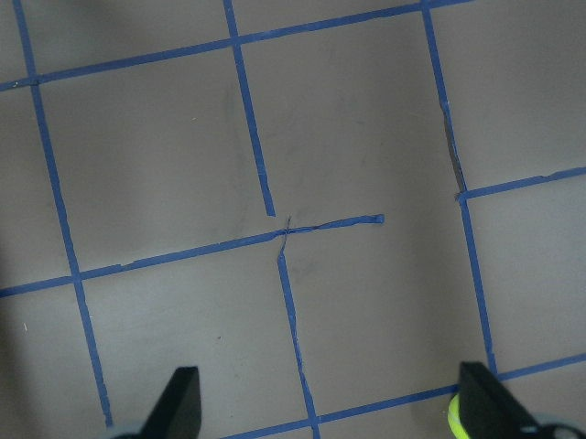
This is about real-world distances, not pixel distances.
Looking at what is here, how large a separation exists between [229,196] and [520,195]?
363mm

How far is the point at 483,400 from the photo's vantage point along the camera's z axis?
0.125m

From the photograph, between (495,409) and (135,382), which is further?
(135,382)

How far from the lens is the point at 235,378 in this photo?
1.708ft

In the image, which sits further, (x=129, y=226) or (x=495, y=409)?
(x=129, y=226)

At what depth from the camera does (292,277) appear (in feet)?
1.709

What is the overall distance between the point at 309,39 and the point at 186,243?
0.946ft

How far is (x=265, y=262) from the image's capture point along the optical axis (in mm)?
519

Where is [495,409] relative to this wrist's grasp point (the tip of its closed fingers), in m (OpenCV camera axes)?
(0.044, -0.005, -0.042)

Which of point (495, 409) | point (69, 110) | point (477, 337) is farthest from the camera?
point (477, 337)

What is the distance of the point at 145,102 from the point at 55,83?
0.350ft

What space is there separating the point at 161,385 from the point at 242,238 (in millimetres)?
204

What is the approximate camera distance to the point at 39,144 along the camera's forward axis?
0.501 metres

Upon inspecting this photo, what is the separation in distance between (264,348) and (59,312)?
248mm

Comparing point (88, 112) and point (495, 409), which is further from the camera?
point (88, 112)

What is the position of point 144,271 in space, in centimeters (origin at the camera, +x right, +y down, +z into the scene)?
(-18.0, 6.0, 51.1)

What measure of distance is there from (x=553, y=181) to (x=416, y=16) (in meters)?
0.269

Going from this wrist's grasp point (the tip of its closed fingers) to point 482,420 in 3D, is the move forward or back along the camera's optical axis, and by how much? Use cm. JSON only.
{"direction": "back", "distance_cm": 3.3}

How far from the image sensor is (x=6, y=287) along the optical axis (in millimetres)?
503

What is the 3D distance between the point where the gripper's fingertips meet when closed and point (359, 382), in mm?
401

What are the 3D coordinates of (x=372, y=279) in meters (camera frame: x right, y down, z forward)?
(0.096, 0.072, 0.526)

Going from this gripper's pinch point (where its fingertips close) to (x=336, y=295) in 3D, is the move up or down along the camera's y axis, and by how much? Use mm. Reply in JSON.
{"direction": "down", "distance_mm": 35}

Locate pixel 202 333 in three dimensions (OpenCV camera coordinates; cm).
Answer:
(-11.1, 13.7, 51.7)

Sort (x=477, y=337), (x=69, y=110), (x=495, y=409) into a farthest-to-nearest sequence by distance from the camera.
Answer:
(x=477, y=337) → (x=69, y=110) → (x=495, y=409)

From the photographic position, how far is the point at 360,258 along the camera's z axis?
0.525m

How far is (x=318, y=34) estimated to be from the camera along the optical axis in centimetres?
51.6

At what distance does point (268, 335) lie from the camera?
1.710 feet
